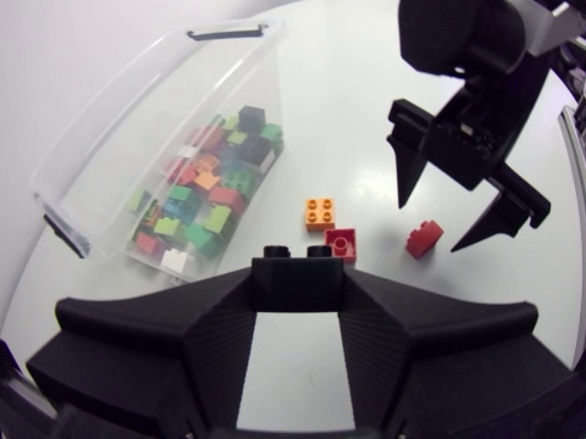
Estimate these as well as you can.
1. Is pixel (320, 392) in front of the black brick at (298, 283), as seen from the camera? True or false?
false
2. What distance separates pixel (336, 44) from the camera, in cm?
51.2 centimeters
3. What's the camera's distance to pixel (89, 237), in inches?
5.4 inches
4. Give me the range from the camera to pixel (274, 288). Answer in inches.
3.8 inches
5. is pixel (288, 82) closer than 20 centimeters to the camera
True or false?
false
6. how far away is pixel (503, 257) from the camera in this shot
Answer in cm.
25.1 centimeters
